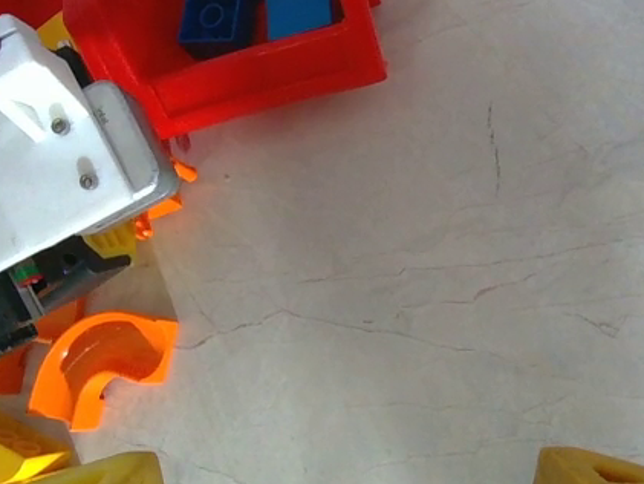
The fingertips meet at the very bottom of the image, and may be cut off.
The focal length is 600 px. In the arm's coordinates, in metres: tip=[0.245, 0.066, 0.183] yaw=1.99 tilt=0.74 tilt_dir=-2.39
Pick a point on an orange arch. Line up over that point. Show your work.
Orange arch: pixel (100, 365)
Going straight down, the gripper lands at: (462, 429)
Gap right in the picture ≈ -0.177 m
Gap up in the picture ≈ 0.031 m
Picture right, in the arm's axes = (cos(yaw), sin(yaw)) = (cos(1.99), sin(1.99)) = (-0.407, 0.913)
Picture up, in the arm's axes = (-sin(yaw), cos(yaw)) = (-0.913, -0.407)
Move = gap right × picture right + gap up × picture up = -0.177 × (-0.407, 0.913) + 0.031 × (-0.913, -0.407) = (0.044, -0.174) m
New position = tip + move = (0.245, 0.066) + (0.044, -0.174) = (0.289, -0.108) m
Distance to move = √(0.044² + (-0.174)²) = 0.179 m
Lined up already (within 0.02 m)? 0.179 ≥ 0.02, so no
